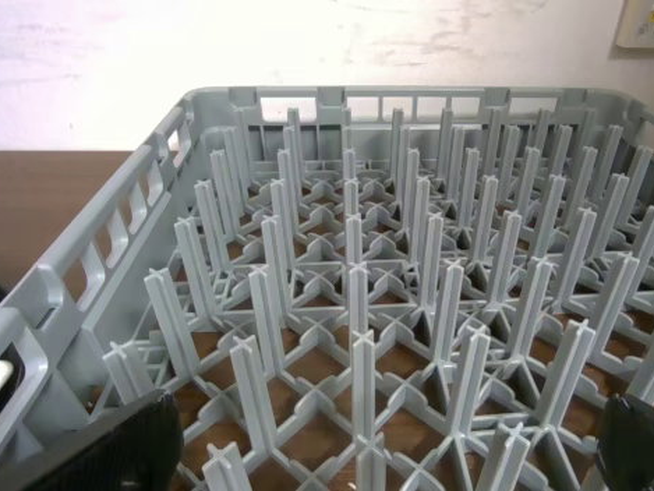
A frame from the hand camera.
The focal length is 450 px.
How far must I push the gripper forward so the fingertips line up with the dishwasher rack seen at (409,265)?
26.4 cm

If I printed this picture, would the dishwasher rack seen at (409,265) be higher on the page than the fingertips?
yes

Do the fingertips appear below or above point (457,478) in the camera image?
above

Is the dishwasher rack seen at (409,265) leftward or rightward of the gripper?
right

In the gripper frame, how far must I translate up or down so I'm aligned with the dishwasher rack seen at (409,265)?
9.7 cm down

